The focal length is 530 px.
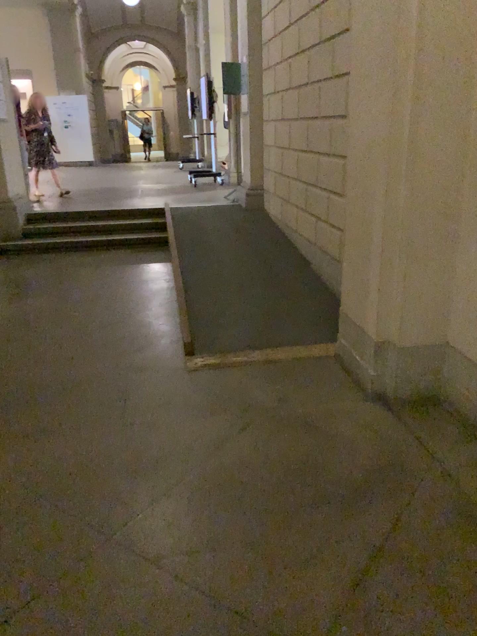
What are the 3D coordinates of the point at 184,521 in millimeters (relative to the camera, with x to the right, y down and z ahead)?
(-204, 804, 2020)

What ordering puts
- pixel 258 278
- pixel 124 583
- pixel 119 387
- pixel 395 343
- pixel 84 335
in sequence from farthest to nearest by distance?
pixel 258 278, pixel 84 335, pixel 119 387, pixel 395 343, pixel 124 583

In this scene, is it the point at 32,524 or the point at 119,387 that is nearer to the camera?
the point at 32,524

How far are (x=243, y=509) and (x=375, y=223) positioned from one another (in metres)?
1.57

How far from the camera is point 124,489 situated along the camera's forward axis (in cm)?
221

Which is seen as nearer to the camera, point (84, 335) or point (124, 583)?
point (124, 583)

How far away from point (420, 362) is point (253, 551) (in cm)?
140

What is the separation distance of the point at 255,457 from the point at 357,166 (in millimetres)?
1574

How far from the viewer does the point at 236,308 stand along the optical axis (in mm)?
4109

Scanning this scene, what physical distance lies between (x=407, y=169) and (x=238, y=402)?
4.81 feet

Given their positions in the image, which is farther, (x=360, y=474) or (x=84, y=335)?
(x=84, y=335)

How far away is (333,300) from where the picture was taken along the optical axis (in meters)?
4.25

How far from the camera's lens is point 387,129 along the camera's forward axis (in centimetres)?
253

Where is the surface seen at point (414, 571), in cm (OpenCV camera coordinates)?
(59, 87, 176)

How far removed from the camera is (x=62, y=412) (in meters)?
2.84

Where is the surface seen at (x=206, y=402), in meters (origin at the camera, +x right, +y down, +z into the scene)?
(-0.17, 0.50, 2.89)

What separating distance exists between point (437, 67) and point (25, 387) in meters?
2.74

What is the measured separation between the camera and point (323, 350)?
11.3 ft

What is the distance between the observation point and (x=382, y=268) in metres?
2.72

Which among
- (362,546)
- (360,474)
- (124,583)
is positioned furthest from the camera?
(360,474)

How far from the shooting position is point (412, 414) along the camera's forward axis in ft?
8.82

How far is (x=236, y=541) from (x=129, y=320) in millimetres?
2507

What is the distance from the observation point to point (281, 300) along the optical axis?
4242mm
